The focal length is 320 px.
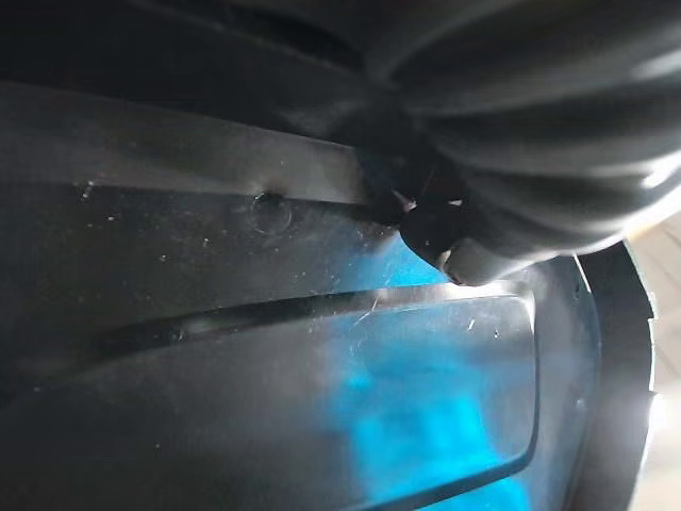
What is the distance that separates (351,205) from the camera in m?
0.11

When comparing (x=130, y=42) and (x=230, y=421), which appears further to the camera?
(x=230, y=421)

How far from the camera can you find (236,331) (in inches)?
3.64

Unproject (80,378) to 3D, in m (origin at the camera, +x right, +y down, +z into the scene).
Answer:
(-0.066, 0.027, 0.078)

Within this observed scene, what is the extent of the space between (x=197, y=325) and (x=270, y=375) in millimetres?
25

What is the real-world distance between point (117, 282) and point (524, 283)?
0.477 ft

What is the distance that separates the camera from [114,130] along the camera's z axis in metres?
0.08

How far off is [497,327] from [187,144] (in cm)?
12.5

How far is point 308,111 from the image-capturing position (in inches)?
3.39

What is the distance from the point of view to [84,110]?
7.7 cm

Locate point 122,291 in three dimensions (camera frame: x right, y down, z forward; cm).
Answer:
(-5.9, 0.6, 8.3)

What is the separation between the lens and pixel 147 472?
0.08m

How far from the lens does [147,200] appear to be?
84mm

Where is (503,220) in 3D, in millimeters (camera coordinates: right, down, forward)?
(32, -10, 68)

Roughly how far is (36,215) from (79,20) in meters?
0.04

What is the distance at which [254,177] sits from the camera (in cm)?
9.4

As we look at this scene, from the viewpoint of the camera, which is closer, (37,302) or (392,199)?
(37,302)

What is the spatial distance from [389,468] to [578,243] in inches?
3.57

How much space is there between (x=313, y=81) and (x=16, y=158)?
70 mm

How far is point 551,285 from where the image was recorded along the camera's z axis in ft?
0.48
